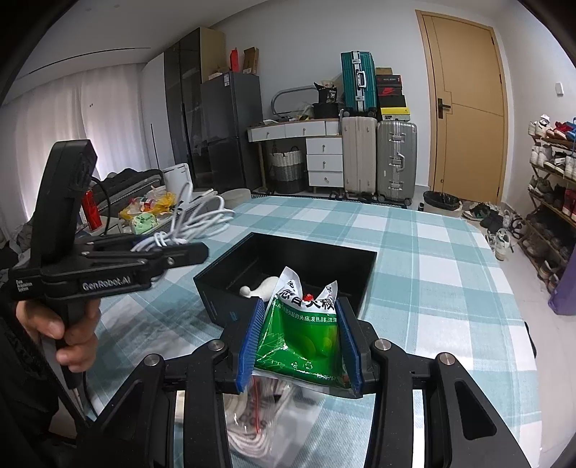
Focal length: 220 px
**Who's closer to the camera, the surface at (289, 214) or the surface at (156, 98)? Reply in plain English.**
That's the surface at (289, 214).

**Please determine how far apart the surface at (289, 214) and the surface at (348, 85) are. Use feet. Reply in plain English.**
Best guess: 5.4 ft.

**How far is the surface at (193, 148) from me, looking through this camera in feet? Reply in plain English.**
The depth is 8.0 ft.

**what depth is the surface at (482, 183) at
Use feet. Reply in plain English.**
Somewhere near 5.4 ft.

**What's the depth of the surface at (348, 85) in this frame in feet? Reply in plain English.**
4.8 ft from the camera.

